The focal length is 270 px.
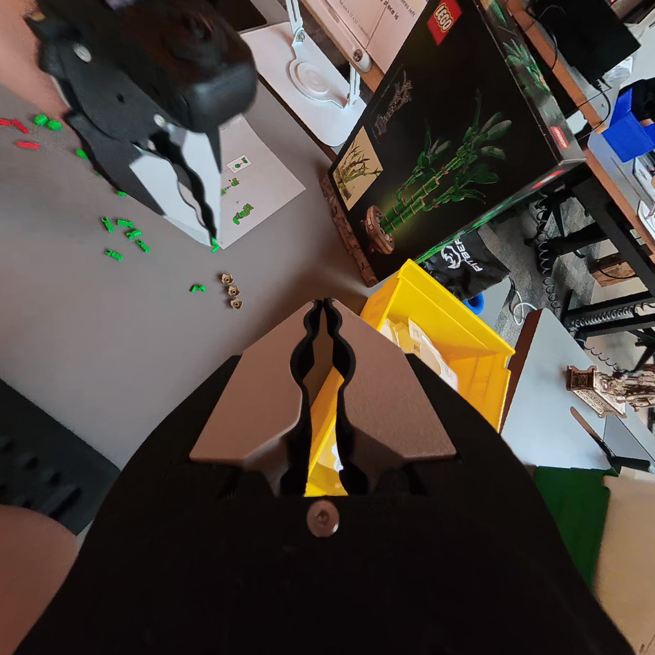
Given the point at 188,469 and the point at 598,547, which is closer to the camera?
the point at 188,469

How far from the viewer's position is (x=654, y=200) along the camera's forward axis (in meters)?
1.301

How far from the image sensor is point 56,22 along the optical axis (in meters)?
0.124

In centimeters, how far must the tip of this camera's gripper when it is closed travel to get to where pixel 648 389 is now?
71.2

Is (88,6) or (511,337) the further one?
(511,337)

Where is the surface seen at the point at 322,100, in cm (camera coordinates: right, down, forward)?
(-0.9, -40.1, 48.6)

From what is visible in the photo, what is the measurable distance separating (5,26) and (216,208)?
134 millimetres

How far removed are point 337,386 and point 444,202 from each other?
0.755ft

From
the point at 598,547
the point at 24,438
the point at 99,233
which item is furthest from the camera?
the point at 598,547

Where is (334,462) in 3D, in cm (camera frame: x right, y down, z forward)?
(0.7, 12.7, 25.7)

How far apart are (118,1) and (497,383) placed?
18.08 inches

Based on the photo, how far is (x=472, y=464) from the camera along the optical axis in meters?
0.063

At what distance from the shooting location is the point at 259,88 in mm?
441

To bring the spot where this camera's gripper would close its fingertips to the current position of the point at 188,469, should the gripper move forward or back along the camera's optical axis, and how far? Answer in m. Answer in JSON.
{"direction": "back", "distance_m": 0.091}

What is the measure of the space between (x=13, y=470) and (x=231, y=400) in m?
0.275

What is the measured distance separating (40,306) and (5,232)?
0.081 meters

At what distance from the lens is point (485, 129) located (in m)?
0.244

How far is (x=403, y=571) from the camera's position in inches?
1.73

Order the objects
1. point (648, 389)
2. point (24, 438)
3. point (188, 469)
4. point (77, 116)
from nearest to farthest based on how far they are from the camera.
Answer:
point (188, 469)
point (77, 116)
point (24, 438)
point (648, 389)

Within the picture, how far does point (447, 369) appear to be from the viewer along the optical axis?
371 mm

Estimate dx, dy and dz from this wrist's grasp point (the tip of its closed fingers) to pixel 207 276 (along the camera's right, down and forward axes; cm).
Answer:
(-14.5, -5.0, 18.4)

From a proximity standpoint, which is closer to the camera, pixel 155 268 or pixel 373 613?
pixel 373 613

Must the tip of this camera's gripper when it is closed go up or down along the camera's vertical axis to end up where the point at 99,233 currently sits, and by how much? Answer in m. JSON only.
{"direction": "up", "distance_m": 0.089}

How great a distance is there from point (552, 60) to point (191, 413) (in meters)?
1.632

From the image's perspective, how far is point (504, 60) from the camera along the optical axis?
22.0cm

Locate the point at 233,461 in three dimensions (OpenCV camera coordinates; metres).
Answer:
(-0.022, 0.031, 0.064)

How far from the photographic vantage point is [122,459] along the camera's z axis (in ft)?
0.862
